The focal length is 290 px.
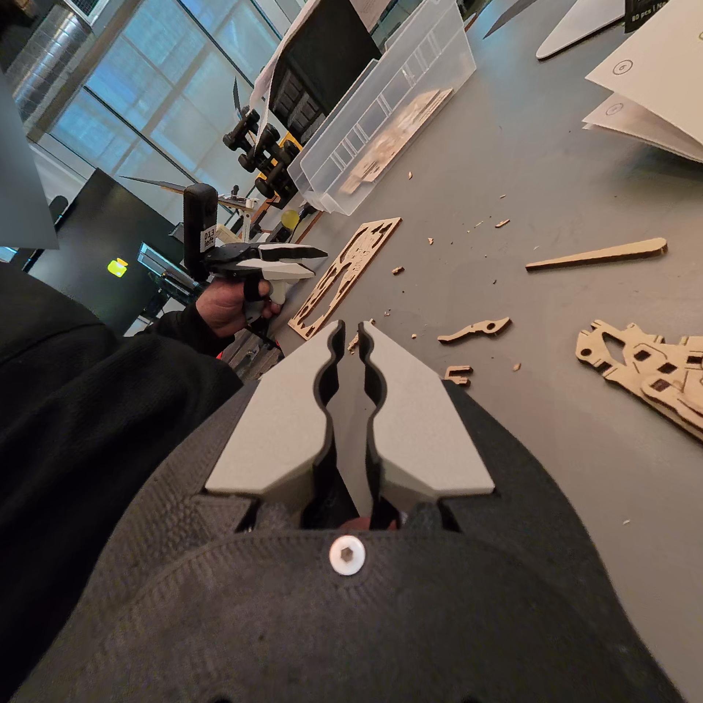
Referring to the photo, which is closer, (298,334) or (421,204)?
(421,204)

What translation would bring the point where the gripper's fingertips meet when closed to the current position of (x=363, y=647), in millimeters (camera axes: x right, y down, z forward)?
(1, 55, -112)

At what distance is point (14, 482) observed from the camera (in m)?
0.159

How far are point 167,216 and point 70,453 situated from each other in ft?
16.766

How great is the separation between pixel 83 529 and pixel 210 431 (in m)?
0.160

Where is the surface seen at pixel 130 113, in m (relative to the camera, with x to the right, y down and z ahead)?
(-2.786, -2.998, 3.718)

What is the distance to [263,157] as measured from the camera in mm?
1154

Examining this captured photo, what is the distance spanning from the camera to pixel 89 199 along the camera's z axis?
280.4cm

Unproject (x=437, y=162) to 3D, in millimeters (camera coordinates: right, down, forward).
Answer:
(98, -216, 338)

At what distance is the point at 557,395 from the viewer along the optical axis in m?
0.119

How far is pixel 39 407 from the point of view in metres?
0.178

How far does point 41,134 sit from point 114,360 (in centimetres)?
528.2

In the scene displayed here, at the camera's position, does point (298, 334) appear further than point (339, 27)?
No

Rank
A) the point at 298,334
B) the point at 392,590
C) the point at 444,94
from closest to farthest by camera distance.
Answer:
the point at 392,590 → the point at 298,334 → the point at 444,94

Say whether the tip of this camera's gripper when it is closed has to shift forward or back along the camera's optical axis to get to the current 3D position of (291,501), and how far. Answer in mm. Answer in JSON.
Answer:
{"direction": "back", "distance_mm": 84}

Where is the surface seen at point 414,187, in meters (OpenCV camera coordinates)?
(0.073, -0.192, 0.345)

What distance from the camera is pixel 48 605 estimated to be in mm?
147

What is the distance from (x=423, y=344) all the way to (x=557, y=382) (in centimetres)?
8.0

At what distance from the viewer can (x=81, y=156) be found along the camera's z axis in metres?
3.641

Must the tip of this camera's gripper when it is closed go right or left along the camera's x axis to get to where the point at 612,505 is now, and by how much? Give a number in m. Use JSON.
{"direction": "right", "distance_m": 0.081}

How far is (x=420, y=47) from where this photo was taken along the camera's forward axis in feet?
1.255

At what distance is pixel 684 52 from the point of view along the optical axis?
119mm

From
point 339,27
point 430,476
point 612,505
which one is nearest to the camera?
point 430,476

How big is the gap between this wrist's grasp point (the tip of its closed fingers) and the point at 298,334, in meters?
0.209

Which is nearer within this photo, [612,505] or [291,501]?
[291,501]

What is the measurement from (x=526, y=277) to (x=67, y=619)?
11.33 inches

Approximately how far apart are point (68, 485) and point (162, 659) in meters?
0.189
